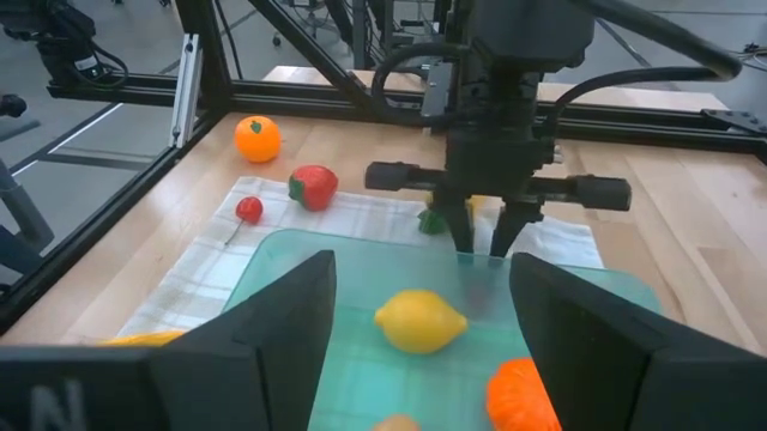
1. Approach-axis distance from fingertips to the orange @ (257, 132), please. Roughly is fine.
347 mm
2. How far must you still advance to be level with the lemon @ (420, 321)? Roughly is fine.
120 mm
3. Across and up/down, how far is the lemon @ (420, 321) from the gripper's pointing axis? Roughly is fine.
right: 14 mm, down: 102 mm
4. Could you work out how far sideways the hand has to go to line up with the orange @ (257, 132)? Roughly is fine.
left: 153 mm
